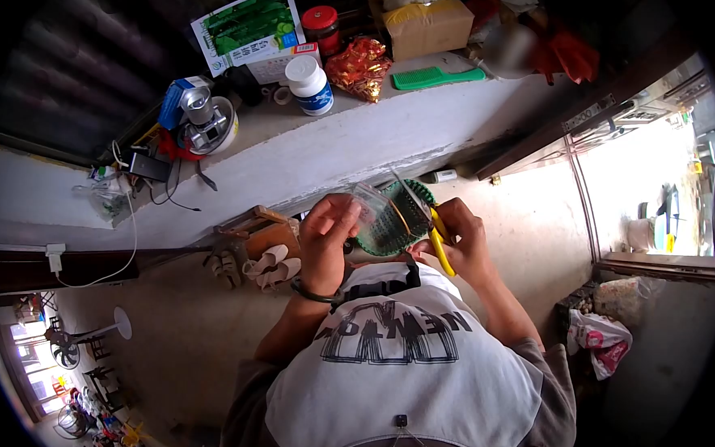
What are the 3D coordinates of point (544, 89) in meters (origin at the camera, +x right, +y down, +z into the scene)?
(0.518, -0.363, 0.460)

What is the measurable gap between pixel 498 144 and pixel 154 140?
1.43 m

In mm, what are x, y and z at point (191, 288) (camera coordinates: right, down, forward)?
(-1287, 518, 1581)

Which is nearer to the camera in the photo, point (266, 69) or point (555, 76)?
point (266, 69)

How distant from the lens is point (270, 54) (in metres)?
0.36

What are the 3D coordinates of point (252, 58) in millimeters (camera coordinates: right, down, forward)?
(-195, -305, 355)

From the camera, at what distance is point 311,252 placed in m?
0.29

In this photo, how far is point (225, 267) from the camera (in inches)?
58.80

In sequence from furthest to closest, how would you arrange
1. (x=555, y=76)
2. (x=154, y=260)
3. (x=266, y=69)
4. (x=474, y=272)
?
(x=154, y=260)
(x=555, y=76)
(x=266, y=69)
(x=474, y=272)

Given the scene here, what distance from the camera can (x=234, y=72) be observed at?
14.00 inches

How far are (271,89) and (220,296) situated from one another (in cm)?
160.2

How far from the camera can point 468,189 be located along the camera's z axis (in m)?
1.38

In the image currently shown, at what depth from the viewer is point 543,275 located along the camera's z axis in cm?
142.5

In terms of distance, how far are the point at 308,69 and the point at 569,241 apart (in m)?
2.06

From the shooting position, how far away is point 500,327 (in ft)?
1.08

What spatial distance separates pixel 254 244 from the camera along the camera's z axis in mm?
1208

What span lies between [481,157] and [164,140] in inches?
55.64

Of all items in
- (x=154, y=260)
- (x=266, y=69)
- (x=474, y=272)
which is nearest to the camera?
(x=474, y=272)

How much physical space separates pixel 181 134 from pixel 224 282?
1351mm

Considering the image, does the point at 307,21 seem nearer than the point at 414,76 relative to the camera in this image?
Yes

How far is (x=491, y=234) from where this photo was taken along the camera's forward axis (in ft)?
4.55

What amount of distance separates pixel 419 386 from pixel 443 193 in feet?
4.41

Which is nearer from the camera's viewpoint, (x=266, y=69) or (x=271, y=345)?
(x=271, y=345)
